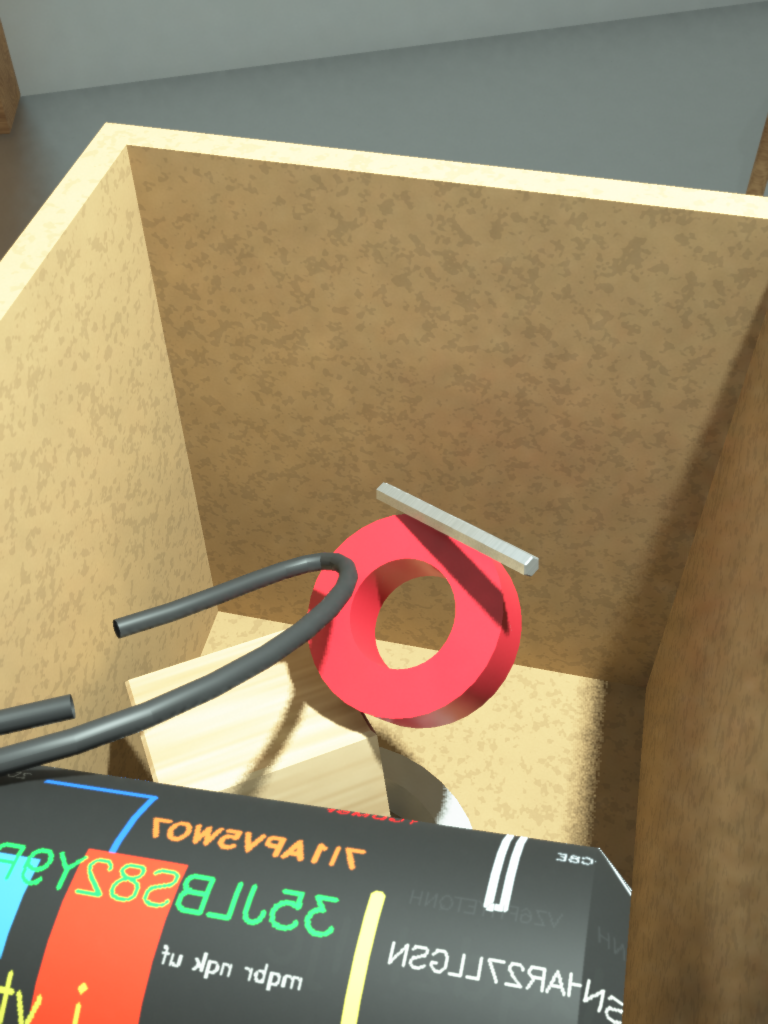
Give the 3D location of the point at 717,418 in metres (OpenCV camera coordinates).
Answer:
(0.100, -0.028, 0.330)

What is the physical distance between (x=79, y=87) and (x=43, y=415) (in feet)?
8.290

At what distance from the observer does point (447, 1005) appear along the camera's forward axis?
158mm

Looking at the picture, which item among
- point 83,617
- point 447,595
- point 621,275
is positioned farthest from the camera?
point 447,595

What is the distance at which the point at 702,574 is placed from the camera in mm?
338

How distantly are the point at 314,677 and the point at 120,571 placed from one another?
0.236 ft

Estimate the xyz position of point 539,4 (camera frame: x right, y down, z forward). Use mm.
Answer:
(380, -1239, 2679)

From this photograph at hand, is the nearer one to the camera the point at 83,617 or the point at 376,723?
the point at 83,617

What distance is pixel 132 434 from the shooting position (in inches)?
13.47

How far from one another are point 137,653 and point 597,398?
177mm

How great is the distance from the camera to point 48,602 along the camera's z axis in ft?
0.991

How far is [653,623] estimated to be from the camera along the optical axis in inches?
16.10

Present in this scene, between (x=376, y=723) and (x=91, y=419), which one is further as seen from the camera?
(x=376, y=723)

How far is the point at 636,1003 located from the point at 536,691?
5.25 inches

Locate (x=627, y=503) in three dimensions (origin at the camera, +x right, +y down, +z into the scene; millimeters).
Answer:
(81, -3, 365)

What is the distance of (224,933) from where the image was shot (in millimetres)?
169

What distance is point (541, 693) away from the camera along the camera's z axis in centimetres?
43.9

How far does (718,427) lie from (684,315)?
0.043m

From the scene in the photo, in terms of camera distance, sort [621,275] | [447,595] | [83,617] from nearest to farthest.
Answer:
[621,275]
[83,617]
[447,595]

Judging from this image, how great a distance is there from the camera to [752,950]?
202 millimetres

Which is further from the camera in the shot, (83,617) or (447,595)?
(447,595)

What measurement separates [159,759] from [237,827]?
13.2 centimetres

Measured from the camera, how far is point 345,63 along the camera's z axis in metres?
2.616
